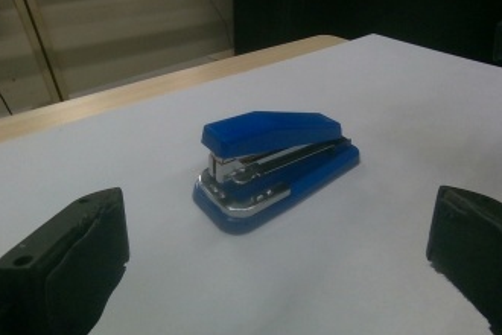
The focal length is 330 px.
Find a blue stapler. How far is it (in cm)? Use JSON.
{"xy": [282, 153], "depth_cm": 22.9}
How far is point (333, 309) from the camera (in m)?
0.171
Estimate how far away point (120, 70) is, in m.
1.438
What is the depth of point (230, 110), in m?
0.340
